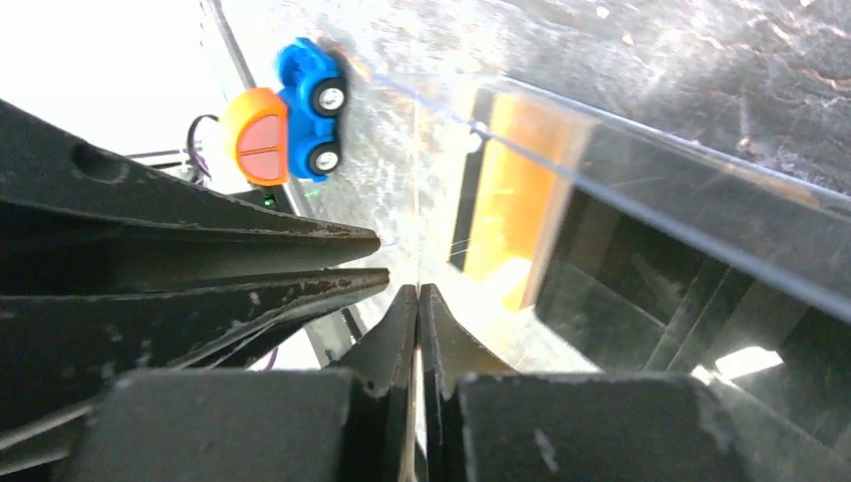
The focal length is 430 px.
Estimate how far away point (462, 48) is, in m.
0.20
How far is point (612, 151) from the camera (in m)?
0.15
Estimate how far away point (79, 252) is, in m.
0.08
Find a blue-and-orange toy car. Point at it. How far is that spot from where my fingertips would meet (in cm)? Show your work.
Where the fingertips would meet: at (420, 292), depth ≈ 14.9 cm
Blue-and-orange toy car: at (279, 126), depth ≈ 29.9 cm
Ahead = object depth - fingertip depth = 29.9 - 14.9 = 15.0 cm
Right of the fingertips ≈ -9.9 cm
Down from the fingertips ≈ -9.8 cm
Total distance = √(ahead² + right² + down²) = √(15.0² + (-9.9)² + (-9.8)²) = 20.5 cm
